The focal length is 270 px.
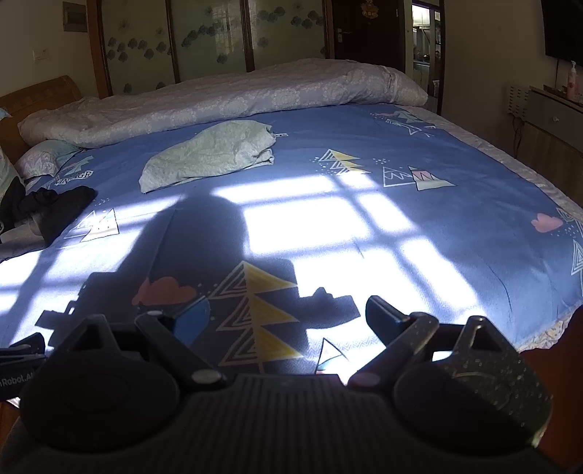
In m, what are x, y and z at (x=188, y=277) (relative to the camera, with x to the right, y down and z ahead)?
(-0.110, 0.047, 0.295)

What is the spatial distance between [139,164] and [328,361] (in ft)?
2.183

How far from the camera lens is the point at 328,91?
88.4cm

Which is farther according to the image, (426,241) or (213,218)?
(213,218)

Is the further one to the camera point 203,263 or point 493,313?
point 203,263

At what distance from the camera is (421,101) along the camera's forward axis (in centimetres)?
92.9

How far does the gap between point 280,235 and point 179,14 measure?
2.331 metres

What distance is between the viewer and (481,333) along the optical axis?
0.070 meters

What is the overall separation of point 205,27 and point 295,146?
195.3 centimetres

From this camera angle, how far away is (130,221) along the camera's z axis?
0.412 metres

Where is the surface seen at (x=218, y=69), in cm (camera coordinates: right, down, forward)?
(-56.1, -138.6, 192.2)

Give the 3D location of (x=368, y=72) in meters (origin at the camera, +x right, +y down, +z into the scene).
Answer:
(0.324, -0.637, 0.894)

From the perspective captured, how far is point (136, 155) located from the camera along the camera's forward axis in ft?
2.289

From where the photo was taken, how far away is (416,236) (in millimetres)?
321

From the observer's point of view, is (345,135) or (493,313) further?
(345,135)

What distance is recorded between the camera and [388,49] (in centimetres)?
214.1

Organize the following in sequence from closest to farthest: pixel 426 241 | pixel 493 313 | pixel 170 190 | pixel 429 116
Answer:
1. pixel 493 313
2. pixel 426 241
3. pixel 170 190
4. pixel 429 116

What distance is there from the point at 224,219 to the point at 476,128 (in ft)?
6.504

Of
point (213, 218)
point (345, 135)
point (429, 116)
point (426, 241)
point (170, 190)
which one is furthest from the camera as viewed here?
point (429, 116)

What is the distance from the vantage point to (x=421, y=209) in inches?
14.51

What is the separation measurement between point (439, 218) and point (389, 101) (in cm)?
80.8

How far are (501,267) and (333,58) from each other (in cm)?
229.2

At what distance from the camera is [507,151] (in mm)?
1256
